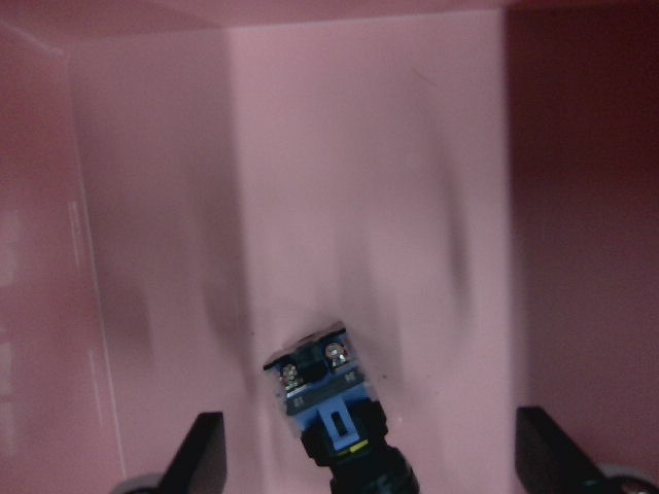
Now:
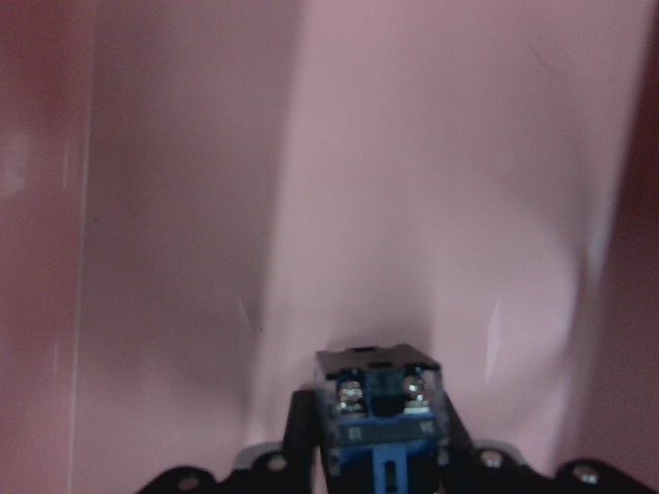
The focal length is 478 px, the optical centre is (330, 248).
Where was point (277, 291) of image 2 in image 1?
[258, 302]
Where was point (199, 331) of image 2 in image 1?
[204, 346]
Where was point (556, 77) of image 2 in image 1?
[438, 90]
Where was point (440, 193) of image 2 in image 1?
[369, 198]
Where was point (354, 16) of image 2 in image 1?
[272, 76]
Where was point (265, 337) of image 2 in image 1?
[256, 340]
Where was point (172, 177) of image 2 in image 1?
[157, 229]
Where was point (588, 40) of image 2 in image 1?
[456, 56]
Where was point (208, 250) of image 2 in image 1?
[197, 280]
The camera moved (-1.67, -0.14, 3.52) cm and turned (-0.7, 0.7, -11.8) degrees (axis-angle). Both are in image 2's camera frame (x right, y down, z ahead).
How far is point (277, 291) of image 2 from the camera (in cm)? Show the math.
In image 1: (258, 302)
Lens distortion: small
Without the rotation = (258, 302) rotated by (0.7, -0.7, 11.8) degrees = (243, 280)
Shift in x = 243 − 277 = -34 px
Pixels from centre = 243 − 330 = -87 px
Depth = (focal length × move right − pixels from centre × move ahead) / shift = (478 × (-1.67) − (-87) × 3.52) / (-34) = (-798.26 − (-306.24)) / (-34) = -492.02 / (-34) = 14.5 cm
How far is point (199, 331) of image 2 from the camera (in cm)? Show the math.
In image 1: (204, 346)
Lens distortion: small
Without the rotation = (204, 346) rotated by (0.7, -0.7, 11.8) degrees = (181, 312)
Shift in y = 312 − 331 = -19 px
Pixels from centre = 312 − 248 = 64 px
Depth = (focal length × move down − pixels from centre × move ahead) / shift = (478 × (-0.14) − 64 × 3.52) / (-19) = (-66.92 − 225.28) / (-19) = -292.2 / (-19) = 15.4 cm
